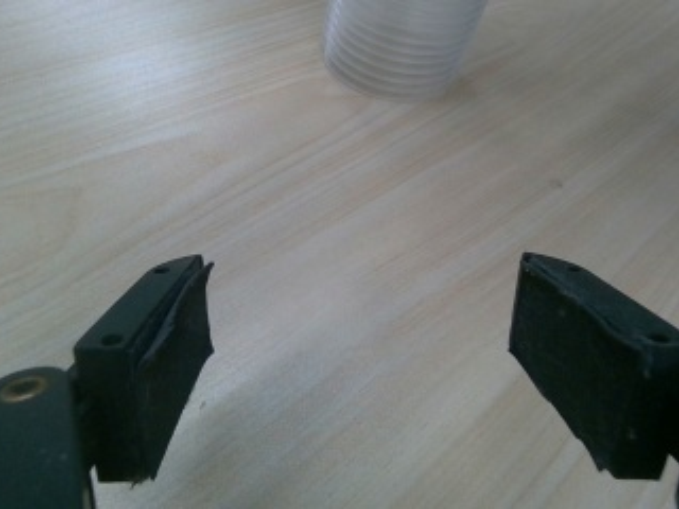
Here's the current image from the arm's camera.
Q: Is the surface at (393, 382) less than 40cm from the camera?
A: yes
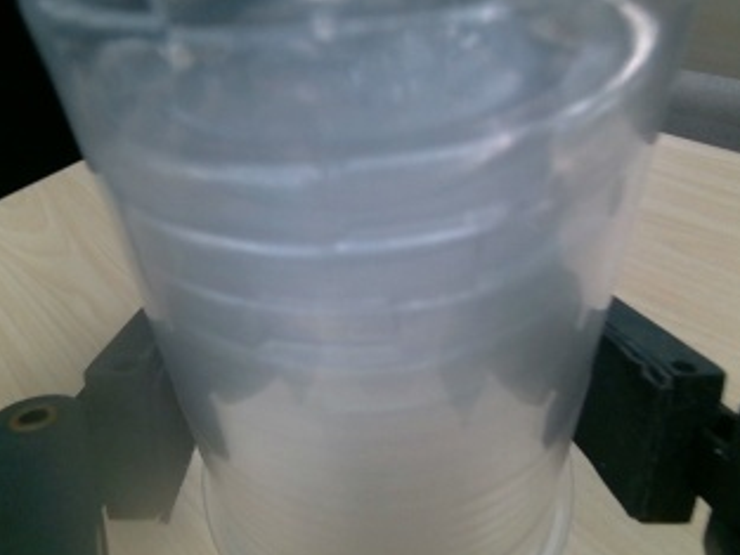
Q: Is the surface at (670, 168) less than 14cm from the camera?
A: no
